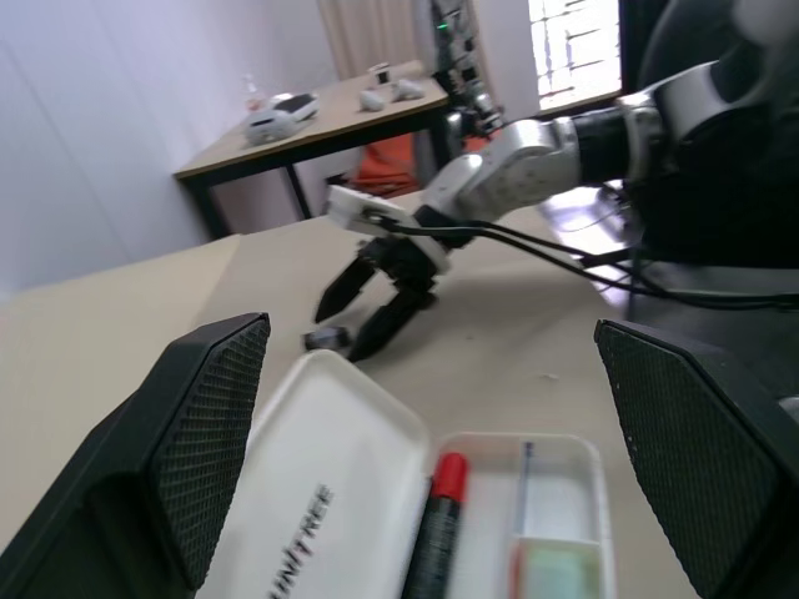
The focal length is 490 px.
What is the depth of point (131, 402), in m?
0.064
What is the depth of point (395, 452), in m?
0.278
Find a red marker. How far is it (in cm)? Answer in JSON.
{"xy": [426, 580], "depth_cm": 23.2}
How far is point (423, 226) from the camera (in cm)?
39.8
